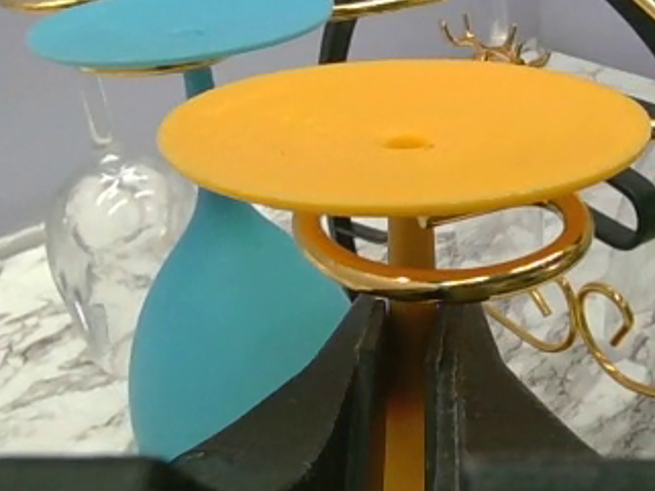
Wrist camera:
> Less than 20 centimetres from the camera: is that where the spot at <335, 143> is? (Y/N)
Y
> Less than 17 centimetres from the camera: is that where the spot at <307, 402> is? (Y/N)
Y
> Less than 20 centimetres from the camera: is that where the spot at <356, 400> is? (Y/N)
Y
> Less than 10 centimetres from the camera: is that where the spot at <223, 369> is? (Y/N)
N
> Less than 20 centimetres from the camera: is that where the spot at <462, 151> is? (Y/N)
Y
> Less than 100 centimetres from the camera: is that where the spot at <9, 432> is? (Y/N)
Y
